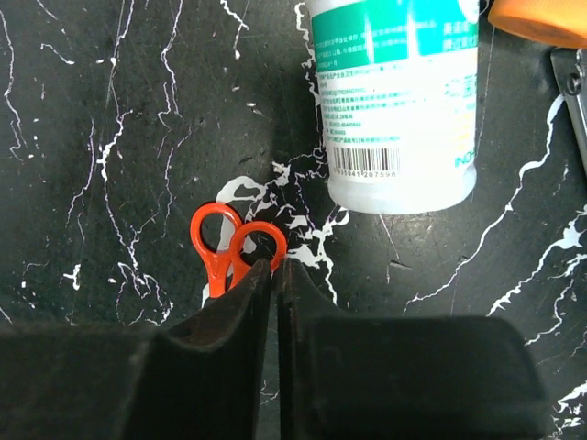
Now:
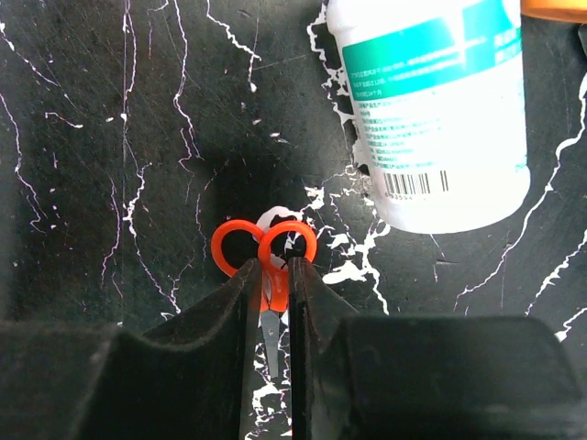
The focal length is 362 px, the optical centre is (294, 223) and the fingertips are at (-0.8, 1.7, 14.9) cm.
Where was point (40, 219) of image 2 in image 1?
[20, 147]
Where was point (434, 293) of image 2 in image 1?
[384, 295]
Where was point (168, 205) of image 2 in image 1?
[141, 156]
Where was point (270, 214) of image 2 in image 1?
[236, 182]
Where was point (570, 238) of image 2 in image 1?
[525, 264]
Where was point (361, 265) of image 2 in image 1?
[317, 251]
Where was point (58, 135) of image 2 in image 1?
[50, 67]
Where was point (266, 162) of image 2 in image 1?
[239, 130]
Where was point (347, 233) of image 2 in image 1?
[306, 216]
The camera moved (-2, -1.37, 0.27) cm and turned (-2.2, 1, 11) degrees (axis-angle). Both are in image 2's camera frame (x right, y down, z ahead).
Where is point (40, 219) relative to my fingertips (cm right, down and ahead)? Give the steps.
Same point in image 1: (20, 147)
Lens distortion: small
Without the rotation = (20, 147) rotated by (2.2, -1, -11) degrees = (-3, 187)
Parallax in x = -3 - 40 = -43 px
Pixels from centre = -3 - 294 = -297 px
Depth = (focal length * move right - pixels from centre * move ahead) / parallax = (362 * (-2) - (-297) * 0.27) / (-43) = (-724 - (-80.19)) / (-43) = -643.81 / (-43) = 15.0 cm
Right of the camera = (x - centre x) * depth / focal length = (40 - 294) * 15.0 / 362 = -10.5 cm
Down from the camera = (y - centre y) * depth / focal length = (219 - 223) * 15.0 / 362 = -0.2 cm
Offset = (right, down, depth) - fingertips = (-10.5, -0.2, 15.0) - (-0.8, 1.7, 14.9) = (-9.7, -1.9, 0.1) cm
Between the fingers? no
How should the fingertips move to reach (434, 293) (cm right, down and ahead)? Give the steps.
Same point in image 1: (384, 295)
Lens distortion: small
Without the rotation = (384, 295) rotated by (2.2, -1, -11) degrees = (387, 263)
Parallax in x = 387 - 434 = -47 px
Pixels from centre = 387 - 294 = 93 px
Depth = (focal length * move right - pixels from centre * move ahead) / parallax = (362 * (-2) - 93 * 0.27) / (-47) = (-724 - 25.11) / (-47) = -749.11 / (-47) = 15.9 cm
Right of the camera = (x - centre x) * depth / focal length = (434 - 294) * 15.9 / 362 = 6.1 cm
Down from the camera = (y - centre y) * depth / focal length = (293 - 223) * 15.9 / 362 = 3.1 cm
Offset = (right, down, depth) - fingertips = (6.1, 3.1, 15.9) - (-0.8, 1.7, 14.9) = (6.9, 1.4, 1.0) cm
Between the fingers? no
